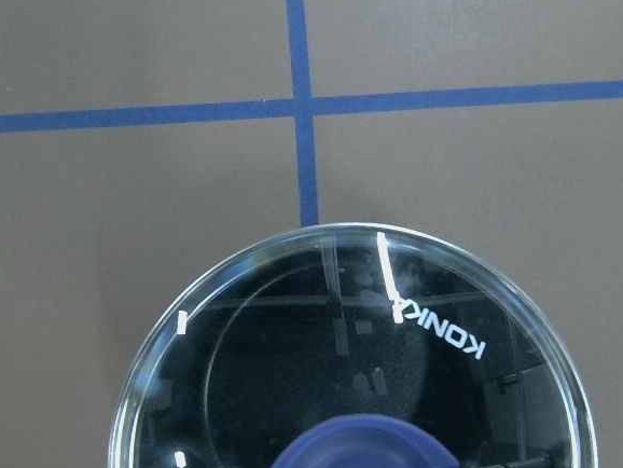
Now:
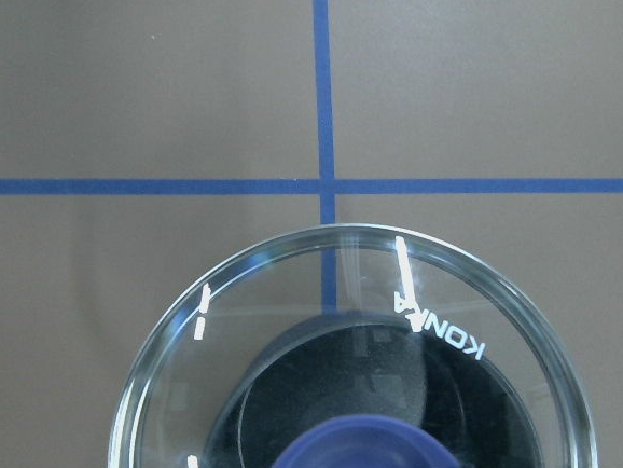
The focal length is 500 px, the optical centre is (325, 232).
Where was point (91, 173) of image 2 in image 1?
[29, 106]
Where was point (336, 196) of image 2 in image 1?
[314, 118]
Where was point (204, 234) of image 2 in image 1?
[160, 170]
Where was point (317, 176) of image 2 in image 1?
[290, 95]
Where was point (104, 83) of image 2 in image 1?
[41, 5]
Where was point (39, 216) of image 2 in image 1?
out of view
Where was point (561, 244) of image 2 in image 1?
[597, 162]
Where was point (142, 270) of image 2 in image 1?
[90, 215]
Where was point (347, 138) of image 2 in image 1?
[324, 49]
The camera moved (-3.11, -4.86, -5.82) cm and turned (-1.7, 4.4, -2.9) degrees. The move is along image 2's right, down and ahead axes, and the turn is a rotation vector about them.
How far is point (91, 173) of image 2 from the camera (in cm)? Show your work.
In image 1: (29, 106)
Lens distortion: small
With the camera's turn undone = (29, 106) rotated by (1.7, -4.4, 2.9) degrees = (-21, 67)
Parallax in x = -21 - 91 = -112 px
Pixels from centre = -21 - 325 = -346 px
Depth = (focal length * move right - pixels from centre * move ahead) / parallax = (500 * (-3.11) - (-346) * (-5.82)) / (-112) = (-1555 - 2013.72) / (-112) = -3568.72 / (-112) = 31.9 cm
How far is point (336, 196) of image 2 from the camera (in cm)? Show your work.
In image 1: (314, 118)
Lens distortion: small
With the camera's turn undone = (314, 118) rotated by (1.7, -4.4, 2.9) degrees = (281, 100)
Parallax in y = 100 - 196 = -96 px
Pixels from centre = 100 - 232 = -132 px
Depth = (focal length * move down - pixels from centre * move ahead) / parallax = (500 * (-4.86) - (-132) * (-5.82)) / (-96) = (-2430 - 768.24) / (-96) = -3198.24 / (-96) = 33.3 cm
